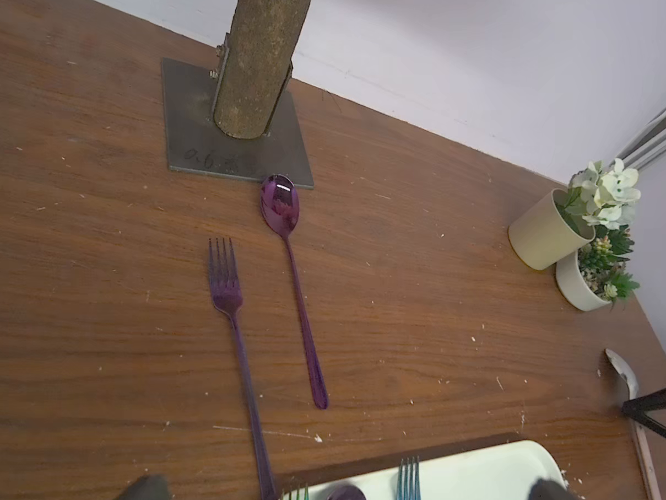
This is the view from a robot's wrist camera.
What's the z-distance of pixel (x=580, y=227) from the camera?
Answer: That's 531 millimetres.
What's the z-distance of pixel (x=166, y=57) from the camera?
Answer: That's 458 millimetres.
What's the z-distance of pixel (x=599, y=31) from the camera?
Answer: That's 582 millimetres.
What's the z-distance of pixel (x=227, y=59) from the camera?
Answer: That's 359 millimetres.
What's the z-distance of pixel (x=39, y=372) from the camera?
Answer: That's 241 millimetres.
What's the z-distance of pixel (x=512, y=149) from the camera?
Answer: That's 735 millimetres.
